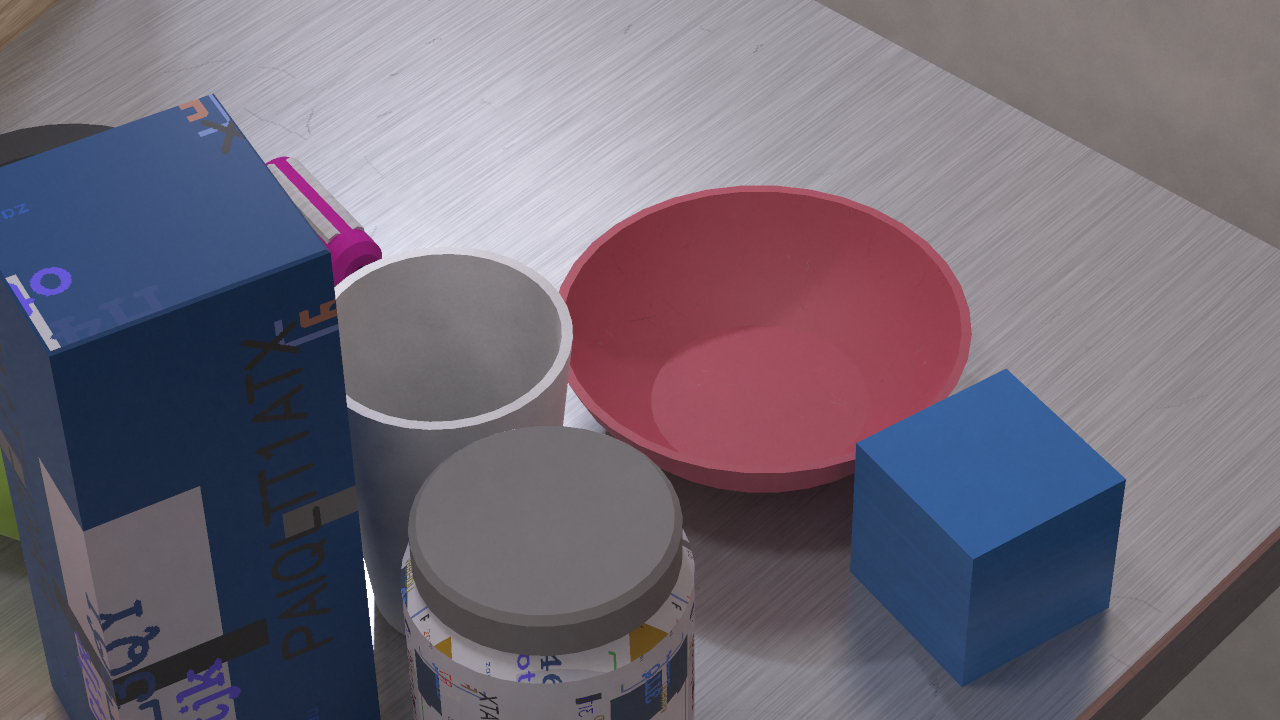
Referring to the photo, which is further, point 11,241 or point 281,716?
point 281,716

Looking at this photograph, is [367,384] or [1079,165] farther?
[1079,165]

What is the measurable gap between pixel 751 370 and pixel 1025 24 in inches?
12.01

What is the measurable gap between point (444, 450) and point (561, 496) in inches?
1.92

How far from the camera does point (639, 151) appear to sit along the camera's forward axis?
108.1 cm

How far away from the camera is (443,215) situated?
1.059 meters

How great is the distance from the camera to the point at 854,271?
1007mm

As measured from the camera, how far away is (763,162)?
107.7 centimetres

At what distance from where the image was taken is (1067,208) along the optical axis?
3.471 ft

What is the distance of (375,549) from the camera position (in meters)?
0.902

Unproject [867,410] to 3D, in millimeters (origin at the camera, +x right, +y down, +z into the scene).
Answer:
(70, 15, 985)

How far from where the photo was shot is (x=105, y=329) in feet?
2.446

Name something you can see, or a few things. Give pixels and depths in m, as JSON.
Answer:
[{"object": "jar", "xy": [549, 583], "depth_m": 0.797}]

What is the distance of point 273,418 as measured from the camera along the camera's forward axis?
79.0 centimetres

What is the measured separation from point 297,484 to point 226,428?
0.107ft

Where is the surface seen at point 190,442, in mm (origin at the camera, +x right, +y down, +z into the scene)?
(-109, 20, 781)

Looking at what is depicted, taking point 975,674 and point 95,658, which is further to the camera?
point 975,674

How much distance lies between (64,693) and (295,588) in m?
0.102
